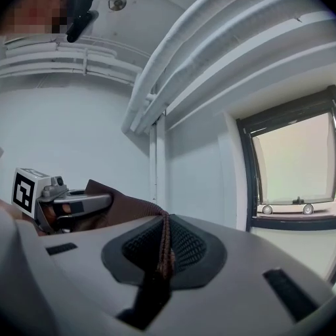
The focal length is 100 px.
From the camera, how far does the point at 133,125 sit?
1.364 meters

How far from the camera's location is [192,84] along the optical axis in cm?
66.3

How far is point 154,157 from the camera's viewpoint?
112.7 centimetres

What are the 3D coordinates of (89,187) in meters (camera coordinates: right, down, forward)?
(-0.165, 0.042, 0.172)

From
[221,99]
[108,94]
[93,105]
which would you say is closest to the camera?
[221,99]

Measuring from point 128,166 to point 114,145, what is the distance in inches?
13.59

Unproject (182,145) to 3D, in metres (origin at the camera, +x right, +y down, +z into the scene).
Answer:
(0.159, -0.243, 1.045)

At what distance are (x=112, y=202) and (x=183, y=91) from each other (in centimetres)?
86.3

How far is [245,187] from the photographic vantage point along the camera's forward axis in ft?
2.187

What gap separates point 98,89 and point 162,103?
4.231 ft

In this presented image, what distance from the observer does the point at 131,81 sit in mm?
1145

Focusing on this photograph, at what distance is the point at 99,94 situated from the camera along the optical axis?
113.2 centimetres

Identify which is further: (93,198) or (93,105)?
(93,105)

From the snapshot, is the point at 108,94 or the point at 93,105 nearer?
the point at 93,105

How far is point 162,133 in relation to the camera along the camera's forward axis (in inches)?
40.94

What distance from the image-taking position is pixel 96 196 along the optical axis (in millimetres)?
145

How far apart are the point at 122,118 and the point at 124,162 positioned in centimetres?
68.3
